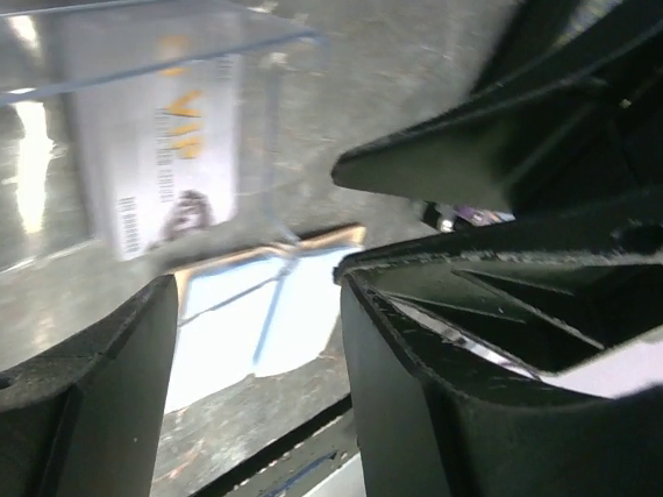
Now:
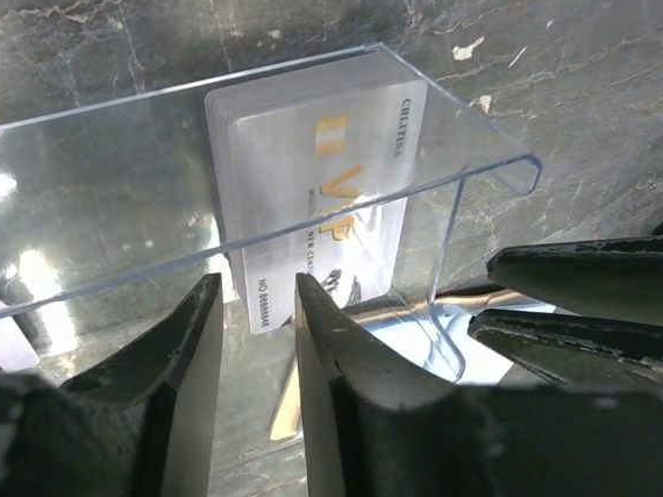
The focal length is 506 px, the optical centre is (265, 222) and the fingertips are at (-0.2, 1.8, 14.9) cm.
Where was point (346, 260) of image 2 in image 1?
[190, 181]
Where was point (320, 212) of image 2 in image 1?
[167, 127]
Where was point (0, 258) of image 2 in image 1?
out of view
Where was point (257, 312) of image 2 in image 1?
[122, 235]
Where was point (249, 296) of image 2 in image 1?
[111, 215]
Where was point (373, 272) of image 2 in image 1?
[223, 193]
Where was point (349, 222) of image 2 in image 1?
[193, 141]
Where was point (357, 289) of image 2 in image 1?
[210, 211]
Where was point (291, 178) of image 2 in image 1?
[139, 98]
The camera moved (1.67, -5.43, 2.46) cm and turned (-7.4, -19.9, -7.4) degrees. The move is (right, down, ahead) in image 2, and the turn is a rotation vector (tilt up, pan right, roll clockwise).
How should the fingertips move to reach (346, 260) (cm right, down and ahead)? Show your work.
Match in image 1: (190, 181)
Lens distortion: small
Without the rotation = (190, 181) rotated by (7.4, 19.9, 7.4) degrees = (378, 115)
Parallax in y = 115 − 260 = -145 px
Pixels from centre = 115 − 222 = -107 px
Depth = (focal length × move down − pixels from centre × move ahead) / parallax = (506 × (-5.43) − (-107) × 2.46) / (-145) = (-2747.58 − (-263.22)) / (-145) = -2484.36 / (-145) = 17.1 cm
Right of the camera = (x − centre x) × depth / focal length = (346 − 265) × 17.1 / 506 = 2.7 cm
Down from the camera = (y − centre y) × depth / focal length = (260 − 222) × 17.1 / 506 = 1.3 cm
Offset = (right, down, depth) − fingertips = (2.7, 1.3, 17.1) − (-0.2, 1.8, 14.9) = (2.9, -0.5, 2.2) cm
Is that point where the fingertips would close? no
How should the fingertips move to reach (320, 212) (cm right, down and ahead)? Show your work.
Match in image 1: (167, 127)
Lens distortion: small
Without the rotation = (167, 127) rotated by (7.4, 19.9, 7.4) degrees = (362, 56)
Parallax in y = 56 − 212 = -156 px
Pixels from centre = 56 − 222 = -166 px
Depth = (focal length × move down − pixels from centre × move ahead) / parallax = (506 × (-5.43) − (-166) × 2.46) / (-156) = (-2747.58 − (-408.36)) / (-156) = -2339.22 / (-156) = 15.0 cm
Right of the camera = (x − centre x) × depth / focal length = (320 − 265) × 15.0 / 506 = 1.6 cm
Down from the camera = (y − centre y) × depth / focal length = (212 − 222) × 15.0 / 506 = -0.3 cm
Offset = (right, down, depth) − fingertips = (1.6, -0.3, 15.0) − (-0.2, 1.8, 14.9) = (1.8, -2.1, 0.1) cm
Is that point where the fingertips would close? no
